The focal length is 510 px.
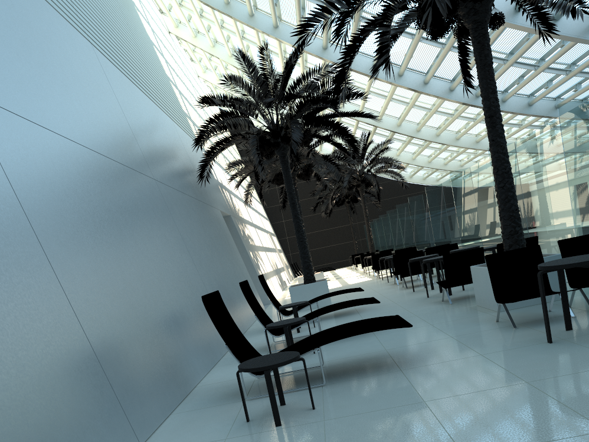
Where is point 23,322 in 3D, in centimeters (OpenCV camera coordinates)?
(-191, 71, 356)

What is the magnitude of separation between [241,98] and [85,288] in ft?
35.6

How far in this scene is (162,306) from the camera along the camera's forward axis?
6.53m

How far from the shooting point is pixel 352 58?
8862 millimetres

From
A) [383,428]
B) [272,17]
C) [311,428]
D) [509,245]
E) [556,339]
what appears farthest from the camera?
[272,17]

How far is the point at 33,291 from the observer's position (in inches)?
153

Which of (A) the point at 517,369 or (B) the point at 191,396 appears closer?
(A) the point at 517,369

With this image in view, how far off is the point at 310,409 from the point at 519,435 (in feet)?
6.20

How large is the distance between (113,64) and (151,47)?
7.38 m

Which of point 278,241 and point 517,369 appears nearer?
point 517,369

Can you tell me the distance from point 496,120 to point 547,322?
3836 mm

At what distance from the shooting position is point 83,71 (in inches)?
327

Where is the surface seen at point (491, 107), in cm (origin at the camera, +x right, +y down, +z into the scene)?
(288, -162, 793)

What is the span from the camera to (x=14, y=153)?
476 cm

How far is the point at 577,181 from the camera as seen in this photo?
23.9 feet

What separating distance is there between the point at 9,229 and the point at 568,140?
6.89 m

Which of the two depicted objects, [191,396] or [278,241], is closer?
[191,396]

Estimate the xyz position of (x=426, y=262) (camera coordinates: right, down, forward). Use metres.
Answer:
(2.70, 0.84, 10.51)

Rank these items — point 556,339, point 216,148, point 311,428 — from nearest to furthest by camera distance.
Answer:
point 311,428 → point 556,339 → point 216,148

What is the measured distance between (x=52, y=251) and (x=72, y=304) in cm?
50

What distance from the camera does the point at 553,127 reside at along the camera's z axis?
8604 mm

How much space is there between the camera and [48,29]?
7.59 meters

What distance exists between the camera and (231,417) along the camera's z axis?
4.57m
